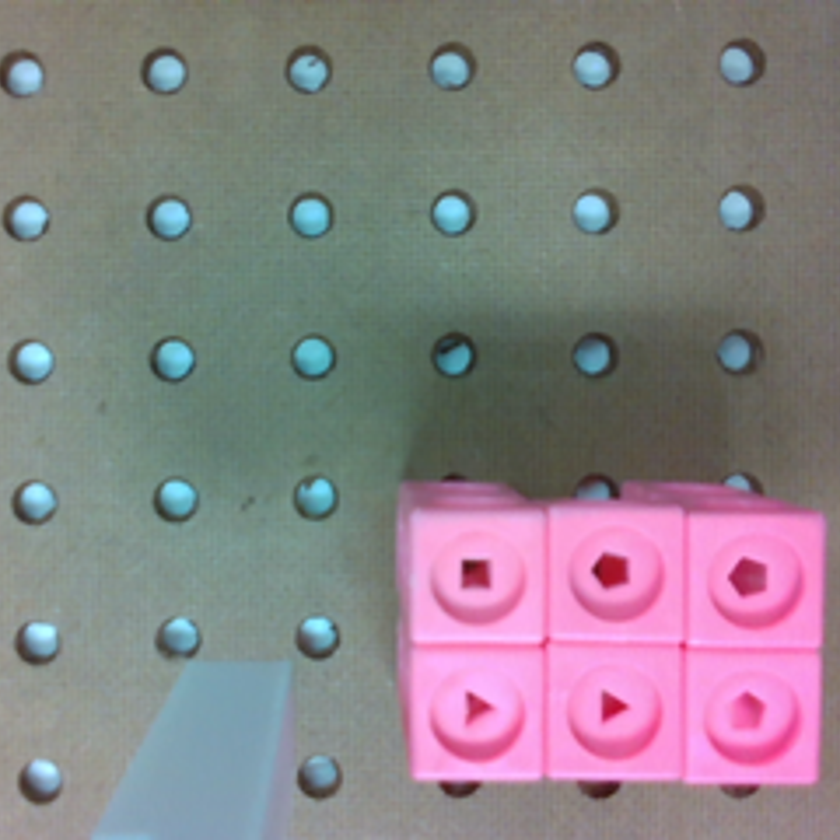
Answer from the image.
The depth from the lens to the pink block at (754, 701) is 15.8 cm.
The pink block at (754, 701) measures 1.9 cm across.
